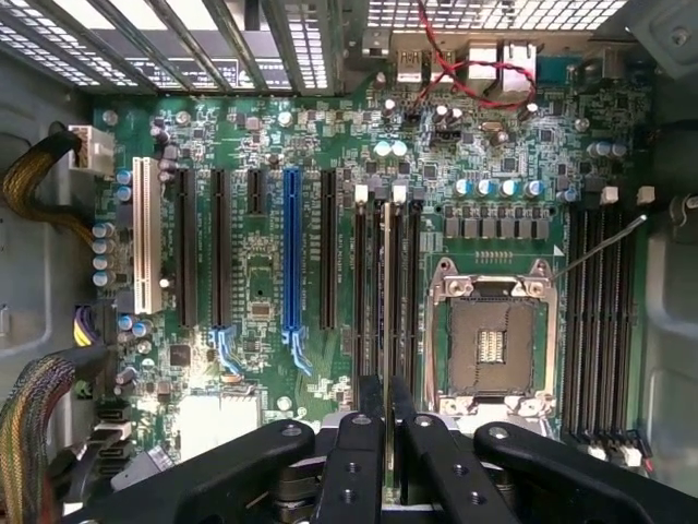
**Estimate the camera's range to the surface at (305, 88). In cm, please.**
The depth of the surface at (305, 88) is 23.1 centimetres.

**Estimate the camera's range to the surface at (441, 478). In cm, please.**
The depth of the surface at (441, 478) is 8.2 centimetres.

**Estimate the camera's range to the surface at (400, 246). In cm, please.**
The depth of the surface at (400, 246) is 24.3 centimetres.

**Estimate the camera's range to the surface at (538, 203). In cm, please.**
The depth of the surface at (538, 203) is 24.6 centimetres.

